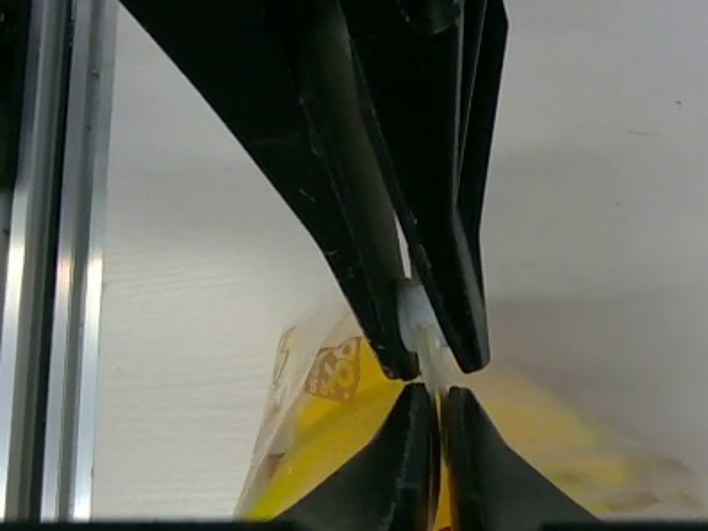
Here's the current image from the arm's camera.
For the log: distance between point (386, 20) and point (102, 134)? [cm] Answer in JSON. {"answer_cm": 38.2}
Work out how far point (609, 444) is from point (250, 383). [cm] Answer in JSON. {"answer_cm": 20.0}
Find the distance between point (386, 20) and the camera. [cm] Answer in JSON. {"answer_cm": 9.4}
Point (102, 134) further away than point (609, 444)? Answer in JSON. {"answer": true}
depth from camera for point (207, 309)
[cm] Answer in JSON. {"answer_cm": 40.5}
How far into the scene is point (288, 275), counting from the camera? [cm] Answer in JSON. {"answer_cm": 40.5}
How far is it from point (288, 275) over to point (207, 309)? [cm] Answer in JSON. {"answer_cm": 4.8}
